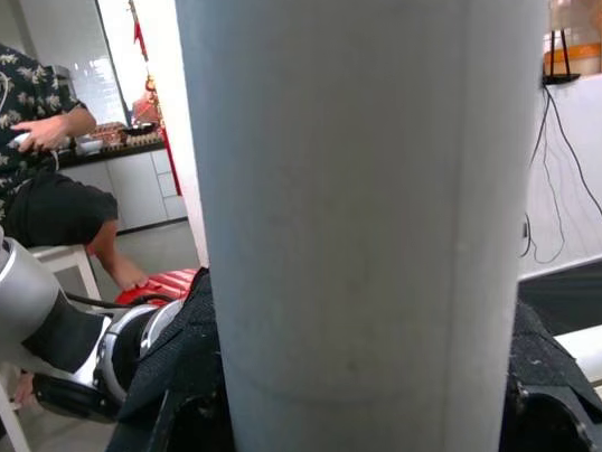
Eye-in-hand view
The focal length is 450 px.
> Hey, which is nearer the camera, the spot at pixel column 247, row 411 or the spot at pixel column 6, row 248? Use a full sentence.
Out of the spot at pixel column 247, row 411 and the spot at pixel column 6, row 248, closest to the camera is the spot at pixel column 247, row 411.
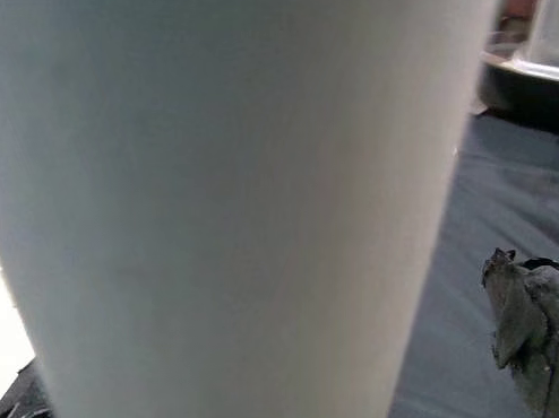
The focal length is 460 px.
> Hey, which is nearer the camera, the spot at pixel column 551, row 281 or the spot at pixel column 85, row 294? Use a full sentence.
Out of the spot at pixel column 551, row 281 and the spot at pixel column 85, row 294, closest to the camera is the spot at pixel column 85, row 294.
